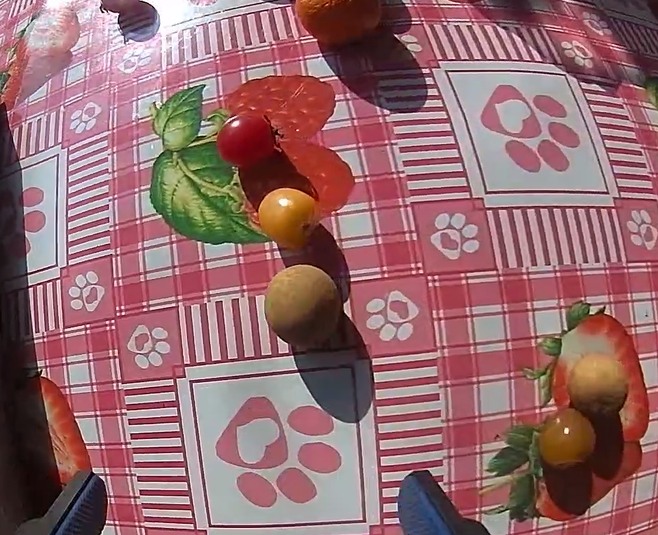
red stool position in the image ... no red stool in view
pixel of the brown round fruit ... column 303, row 304
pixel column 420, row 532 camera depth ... 3.5 inches
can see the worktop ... yes
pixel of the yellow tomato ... column 287, row 215
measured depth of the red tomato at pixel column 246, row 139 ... 6.3 inches
